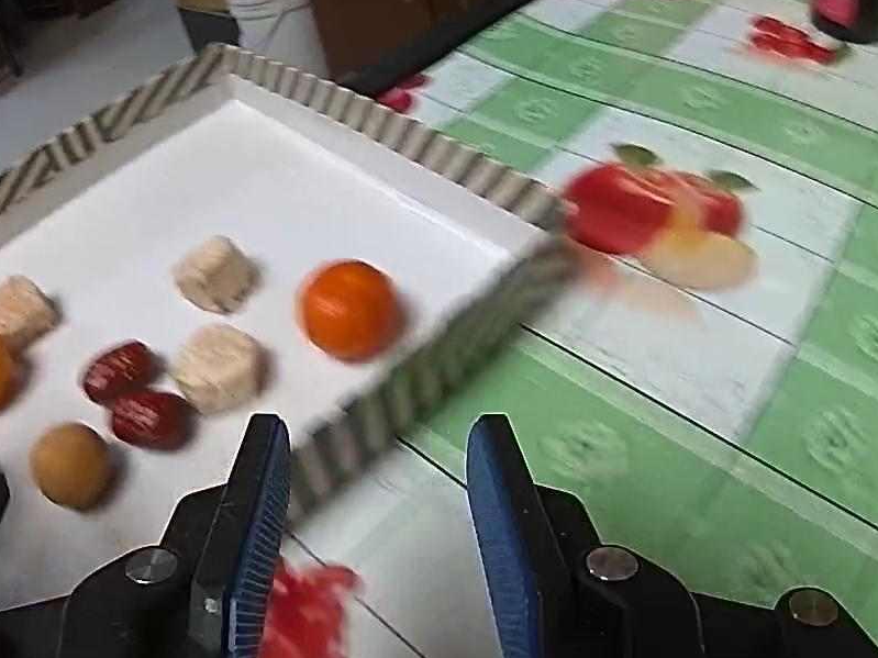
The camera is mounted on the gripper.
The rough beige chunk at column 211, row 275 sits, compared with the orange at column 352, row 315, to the left in the photo.
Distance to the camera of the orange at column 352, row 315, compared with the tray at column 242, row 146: closer.
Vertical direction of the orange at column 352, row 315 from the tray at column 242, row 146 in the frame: down
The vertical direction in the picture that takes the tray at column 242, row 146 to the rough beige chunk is down.
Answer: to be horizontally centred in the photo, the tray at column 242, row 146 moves right.
